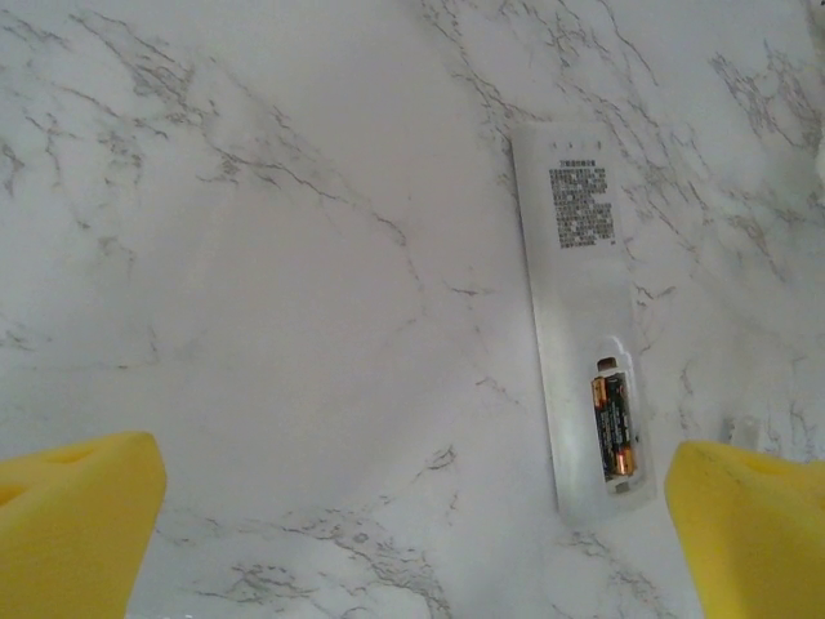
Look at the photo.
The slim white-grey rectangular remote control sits 14.5cm from the gripper's fingertips.
